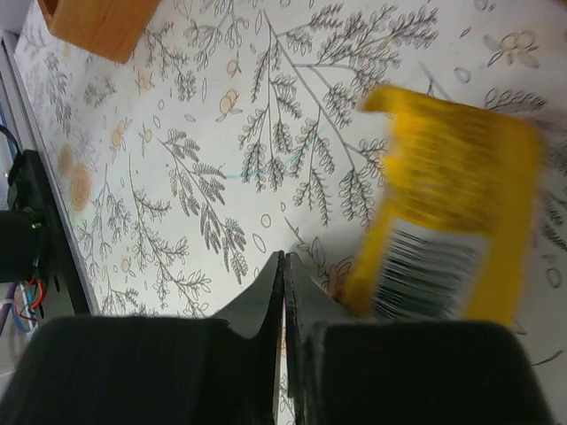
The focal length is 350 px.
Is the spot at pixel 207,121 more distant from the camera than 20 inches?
no
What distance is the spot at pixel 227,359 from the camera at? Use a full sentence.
Seen from the camera, the spot at pixel 227,359 lies at a depth of 0.036 metres.
